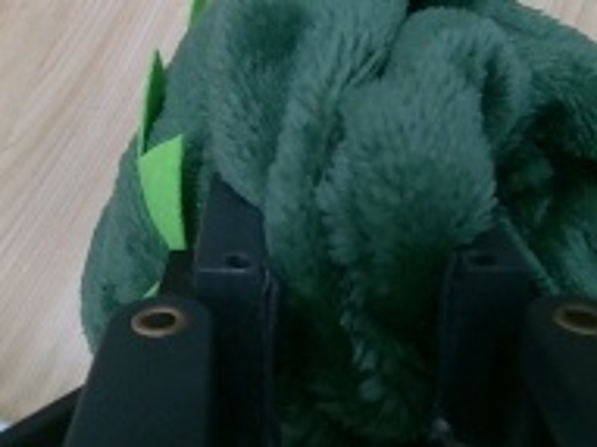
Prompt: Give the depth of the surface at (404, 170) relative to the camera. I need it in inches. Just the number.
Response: 3.0

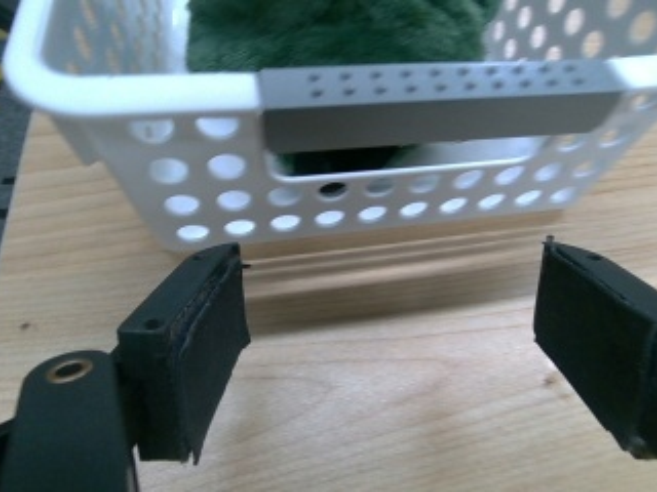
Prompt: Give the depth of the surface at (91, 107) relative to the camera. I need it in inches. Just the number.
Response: 3.4

